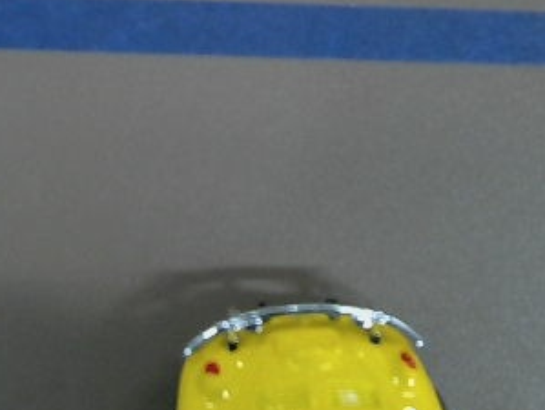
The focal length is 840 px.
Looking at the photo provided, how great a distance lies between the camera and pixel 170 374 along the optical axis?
16.2cm

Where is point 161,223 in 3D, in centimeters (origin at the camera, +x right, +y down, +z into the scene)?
(-2.1, 0.3, 15.9)

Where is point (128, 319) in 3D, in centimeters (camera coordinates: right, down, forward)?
(-2.7, 2.2, 16.0)

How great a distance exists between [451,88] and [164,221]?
61mm

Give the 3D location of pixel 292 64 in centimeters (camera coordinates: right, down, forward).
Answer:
(0.4, -2.7, 16.0)

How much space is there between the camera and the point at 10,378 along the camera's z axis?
15.8 centimetres

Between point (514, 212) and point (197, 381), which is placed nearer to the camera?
point (197, 381)

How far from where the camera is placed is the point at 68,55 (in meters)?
0.155

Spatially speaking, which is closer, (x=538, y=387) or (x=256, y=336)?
(x=256, y=336)

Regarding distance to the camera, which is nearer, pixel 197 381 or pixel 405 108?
pixel 197 381

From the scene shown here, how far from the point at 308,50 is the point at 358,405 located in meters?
0.066

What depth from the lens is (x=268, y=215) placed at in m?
0.161

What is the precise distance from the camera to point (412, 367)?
0.479ft

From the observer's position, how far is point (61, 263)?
0.518 feet

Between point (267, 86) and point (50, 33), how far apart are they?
0.139 feet

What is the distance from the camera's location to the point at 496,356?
0.553ft

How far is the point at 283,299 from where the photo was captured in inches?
6.41

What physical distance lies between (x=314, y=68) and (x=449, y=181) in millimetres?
34

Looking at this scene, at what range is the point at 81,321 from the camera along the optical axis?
0.159m

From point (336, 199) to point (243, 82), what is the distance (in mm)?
29
